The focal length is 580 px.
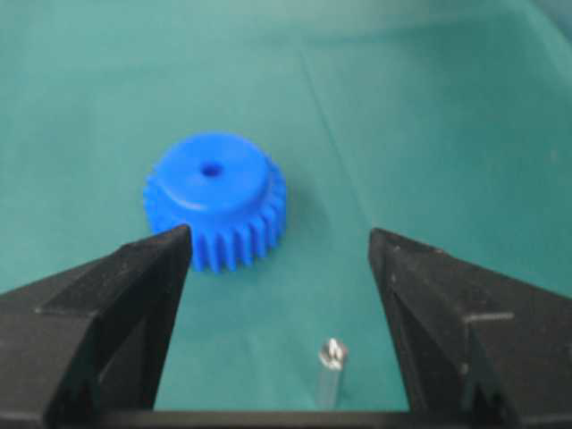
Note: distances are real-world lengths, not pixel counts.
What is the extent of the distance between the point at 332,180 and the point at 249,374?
14.0cm

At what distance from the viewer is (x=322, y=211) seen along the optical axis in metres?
0.352

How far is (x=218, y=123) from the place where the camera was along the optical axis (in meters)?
0.406

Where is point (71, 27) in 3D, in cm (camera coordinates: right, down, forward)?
(-17.6, -16.4, 48.5)

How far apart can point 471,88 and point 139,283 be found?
373 millimetres

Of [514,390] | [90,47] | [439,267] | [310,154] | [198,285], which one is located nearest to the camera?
[514,390]

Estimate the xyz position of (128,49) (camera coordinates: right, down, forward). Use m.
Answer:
(-0.123, -0.139, 0.464)

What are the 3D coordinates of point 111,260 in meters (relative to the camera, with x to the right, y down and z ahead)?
(-0.035, 0.008, 0.119)

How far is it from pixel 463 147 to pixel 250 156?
6.07 inches

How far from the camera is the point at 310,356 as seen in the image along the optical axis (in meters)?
0.291

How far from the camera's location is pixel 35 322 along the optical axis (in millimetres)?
90

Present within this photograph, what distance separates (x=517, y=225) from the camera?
344 mm

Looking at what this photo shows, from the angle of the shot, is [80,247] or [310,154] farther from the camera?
[310,154]

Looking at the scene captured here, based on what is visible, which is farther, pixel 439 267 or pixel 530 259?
pixel 530 259

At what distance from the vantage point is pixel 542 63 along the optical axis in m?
0.448

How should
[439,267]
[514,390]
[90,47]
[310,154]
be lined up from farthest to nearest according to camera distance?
[90,47], [310,154], [439,267], [514,390]

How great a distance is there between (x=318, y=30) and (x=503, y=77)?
0.152 metres

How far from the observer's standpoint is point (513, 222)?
0.345 metres

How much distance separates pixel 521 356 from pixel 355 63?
15.47 inches

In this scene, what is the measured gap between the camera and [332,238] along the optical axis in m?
0.339

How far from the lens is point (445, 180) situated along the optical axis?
36.8cm

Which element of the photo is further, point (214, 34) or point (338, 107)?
point (214, 34)

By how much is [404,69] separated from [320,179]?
5.36 inches
